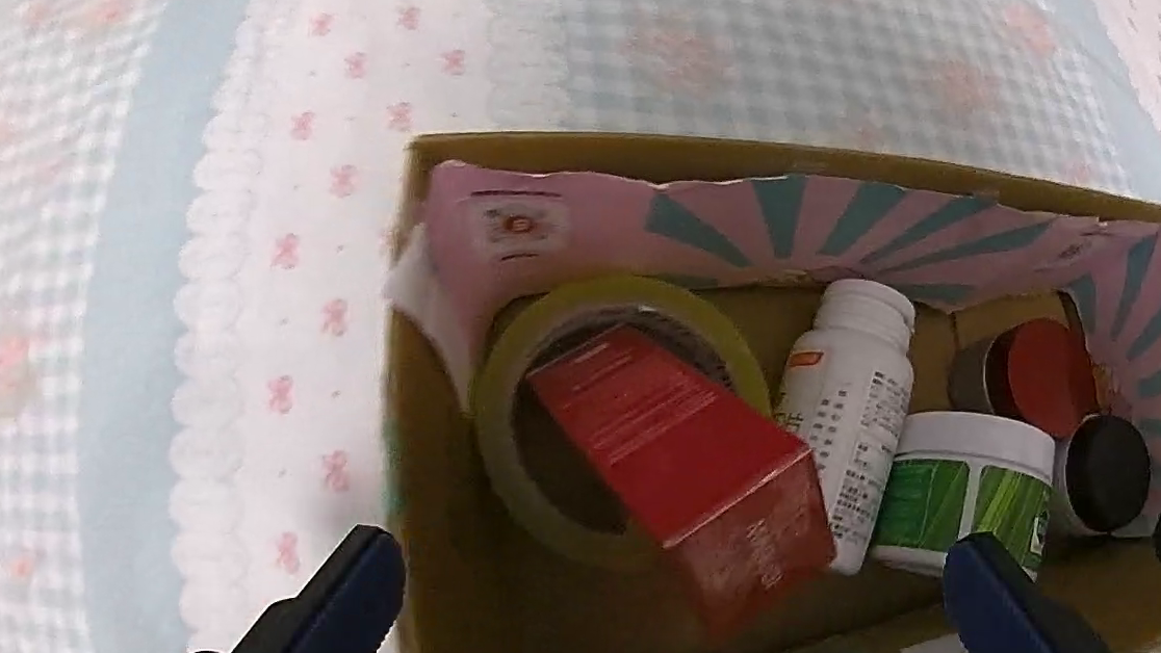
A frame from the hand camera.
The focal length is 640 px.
### Once the picture is given a quarter turn to the right, is the black-lidded jar at (1109, 471) positioned higher or lower than the white bottle at (849, 403)?
lower

### The red-lidded jar at (1041, 372) should sit in the middle of the final image. Trimming is not allowed, only adding canvas: which side, right or left?
right

### Dragging the mouse pointer from the tape roll to the green-labelled jar at (974, 497) in this image, which way would it move, left or right?
right

### After mirroring the image top-to-bottom, is the white bottle at (849, 403) on the left or right side?
right

### If you stood behind the camera looking the way it points, which hand would be on the side of the green-labelled jar at (974, 497): right or left?
right

### Tapping the tape roll on its right side as the camera sees it: will that move the tape roll away from the red-lidded jar at (1041, 372)?
yes

